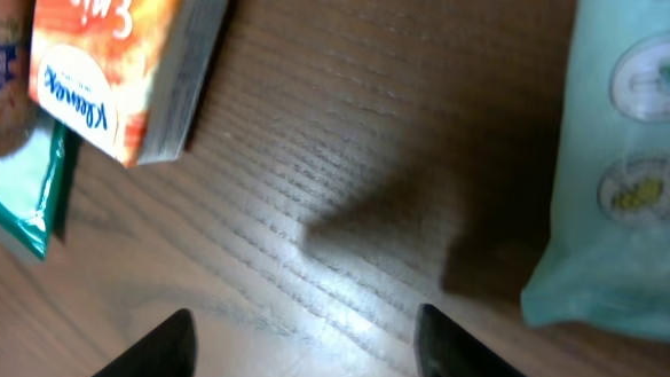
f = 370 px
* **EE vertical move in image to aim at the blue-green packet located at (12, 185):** up
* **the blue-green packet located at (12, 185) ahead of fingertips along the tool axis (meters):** 0.08
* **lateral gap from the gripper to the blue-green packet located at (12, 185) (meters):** 0.13 left
